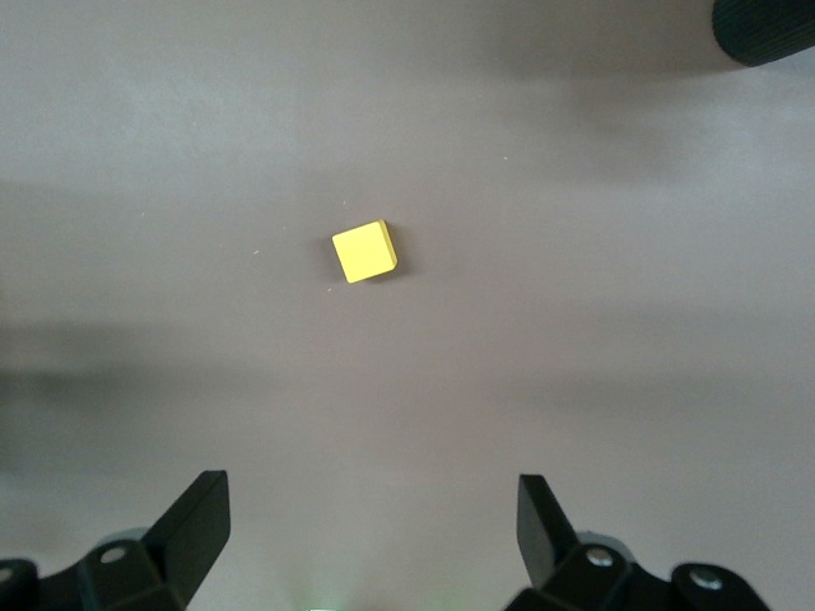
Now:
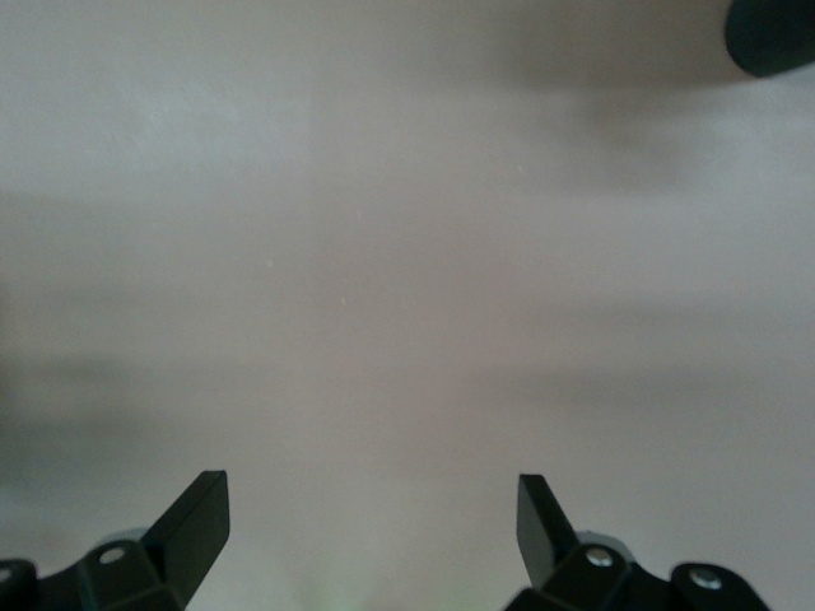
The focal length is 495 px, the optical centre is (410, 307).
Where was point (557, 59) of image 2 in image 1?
[542, 47]
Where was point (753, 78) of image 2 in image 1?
[739, 65]
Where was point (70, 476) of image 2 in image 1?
[64, 464]
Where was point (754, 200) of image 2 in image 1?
[742, 189]
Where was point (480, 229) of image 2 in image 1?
[467, 219]
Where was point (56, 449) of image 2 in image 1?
[50, 438]
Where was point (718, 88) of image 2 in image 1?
[706, 76]
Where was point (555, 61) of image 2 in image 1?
[541, 50]
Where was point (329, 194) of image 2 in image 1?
[316, 184]
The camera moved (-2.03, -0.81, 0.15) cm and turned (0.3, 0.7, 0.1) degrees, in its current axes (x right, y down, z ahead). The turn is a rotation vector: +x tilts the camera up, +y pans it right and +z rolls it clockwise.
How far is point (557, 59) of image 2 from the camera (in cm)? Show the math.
Match in image 1: (542, 47)
Lens distortion: small
With the camera's turn undone = (542, 47) rotated by (-0.3, -0.7, -0.1) degrees = (535, 51)
Disparity in x = 535 - 557 = -22 px
Pixels from centre = 535 - 410 = 125 px
Depth = (focal length × move right - pixels from centre × move ahead) / disparity = (495 × (-2.03) - 125 × 0.15) / (-22) = (-1004.85 - 18.75) / (-22) = -1023.6 / (-22) = 46.5 cm
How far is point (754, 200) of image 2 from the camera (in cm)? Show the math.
Match in image 1: (742, 189)
Lens distortion: small
With the camera's turn undone = (742, 189) rotated by (-0.3, -0.7, -0.1) degrees = (733, 192)
Disparity in x = 733 - 754 = -21 px
Pixels from centre = 733 - 410 = 323 px
Depth = (focal length × move right - pixels from centre × move ahead) / disparity = (495 × (-2.03) - 323 × 0.15) / (-21) = (-1004.85 - 48.45) / (-21) = -1053.3 / (-21) = 50.2 cm
